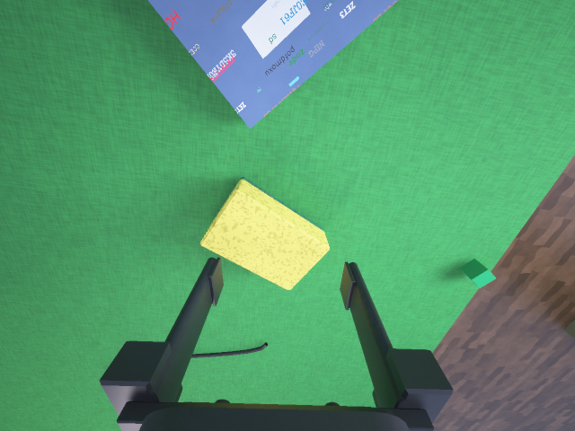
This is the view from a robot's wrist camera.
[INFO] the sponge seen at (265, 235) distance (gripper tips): 5.4 centimeters
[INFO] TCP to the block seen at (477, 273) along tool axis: 8.0 centimeters
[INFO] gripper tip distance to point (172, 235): 14.7 centimeters
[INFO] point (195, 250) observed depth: 24.4 centimeters
